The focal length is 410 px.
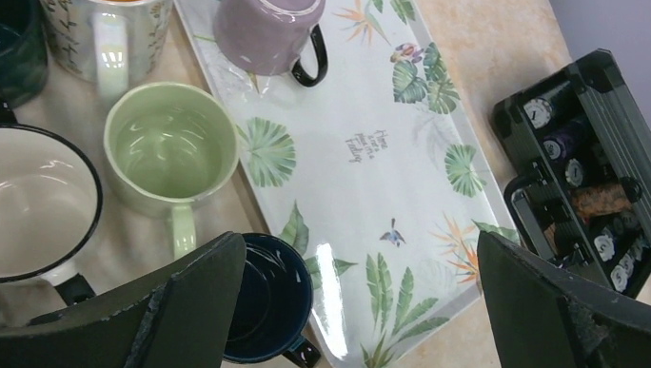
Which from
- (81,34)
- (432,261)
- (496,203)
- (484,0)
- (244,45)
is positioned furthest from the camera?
(484,0)

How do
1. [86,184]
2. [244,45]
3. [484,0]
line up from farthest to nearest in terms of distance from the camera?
[484,0], [244,45], [86,184]

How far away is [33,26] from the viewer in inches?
10.88

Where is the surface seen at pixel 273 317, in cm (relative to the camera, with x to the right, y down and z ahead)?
(-3.9, 10.3, 32.0)

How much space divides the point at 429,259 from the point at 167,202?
0.297 m

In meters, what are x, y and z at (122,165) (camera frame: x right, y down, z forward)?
(-0.164, -0.014, 0.346)

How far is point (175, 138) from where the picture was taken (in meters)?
0.368

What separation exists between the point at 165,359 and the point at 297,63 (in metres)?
0.371

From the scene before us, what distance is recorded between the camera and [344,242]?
0.420 meters

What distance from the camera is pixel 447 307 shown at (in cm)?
45.1

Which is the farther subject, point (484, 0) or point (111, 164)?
point (484, 0)

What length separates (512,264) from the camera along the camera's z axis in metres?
0.111

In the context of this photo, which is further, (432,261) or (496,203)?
(496,203)

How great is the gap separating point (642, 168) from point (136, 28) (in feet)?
1.731

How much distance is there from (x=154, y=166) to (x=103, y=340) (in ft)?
1.038

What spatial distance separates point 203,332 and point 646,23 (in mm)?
872

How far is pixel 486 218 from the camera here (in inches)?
20.39

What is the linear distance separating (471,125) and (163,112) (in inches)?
14.70

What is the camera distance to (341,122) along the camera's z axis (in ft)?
1.490

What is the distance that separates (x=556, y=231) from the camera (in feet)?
1.743

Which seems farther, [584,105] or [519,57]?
[519,57]

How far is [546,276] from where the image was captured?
9.5 centimetres

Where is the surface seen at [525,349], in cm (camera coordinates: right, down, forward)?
(5.2, 4.3, 10.2)
